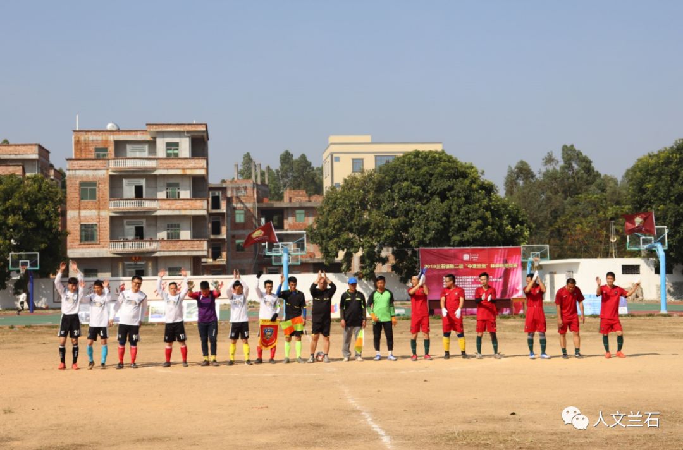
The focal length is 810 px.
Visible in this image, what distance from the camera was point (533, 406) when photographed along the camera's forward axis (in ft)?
42.8

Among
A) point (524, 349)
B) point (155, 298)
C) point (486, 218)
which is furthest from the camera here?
point (486, 218)

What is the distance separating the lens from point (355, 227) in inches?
2432

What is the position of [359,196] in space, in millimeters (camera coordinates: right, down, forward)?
(1392, -2223, 62500)

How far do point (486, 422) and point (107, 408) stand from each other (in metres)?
6.35

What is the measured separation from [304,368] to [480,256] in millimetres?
21524

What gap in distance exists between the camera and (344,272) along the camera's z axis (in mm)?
65062

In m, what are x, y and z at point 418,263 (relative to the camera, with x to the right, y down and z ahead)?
(5.86, 2.97, 61.75)

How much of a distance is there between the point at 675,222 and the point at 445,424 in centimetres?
5420

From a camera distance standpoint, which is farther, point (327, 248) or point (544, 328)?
point (327, 248)

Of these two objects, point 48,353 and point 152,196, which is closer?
point 48,353

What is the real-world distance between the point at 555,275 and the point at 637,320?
25.1 m

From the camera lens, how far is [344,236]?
6147 centimetres

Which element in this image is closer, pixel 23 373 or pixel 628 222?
pixel 23 373

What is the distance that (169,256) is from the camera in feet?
214

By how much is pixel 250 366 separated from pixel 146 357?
14.6 feet

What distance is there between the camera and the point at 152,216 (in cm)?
6494

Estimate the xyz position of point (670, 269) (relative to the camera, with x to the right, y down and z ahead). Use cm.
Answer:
(2567, 348, 6309)

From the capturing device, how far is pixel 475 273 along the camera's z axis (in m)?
38.9

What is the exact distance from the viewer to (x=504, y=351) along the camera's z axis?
2334 cm

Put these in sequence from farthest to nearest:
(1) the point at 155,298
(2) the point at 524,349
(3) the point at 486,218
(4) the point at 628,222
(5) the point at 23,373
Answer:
(3) the point at 486,218 → (4) the point at 628,222 → (1) the point at 155,298 → (2) the point at 524,349 → (5) the point at 23,373

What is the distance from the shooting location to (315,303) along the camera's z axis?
20500 mm

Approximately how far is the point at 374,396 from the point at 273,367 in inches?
229
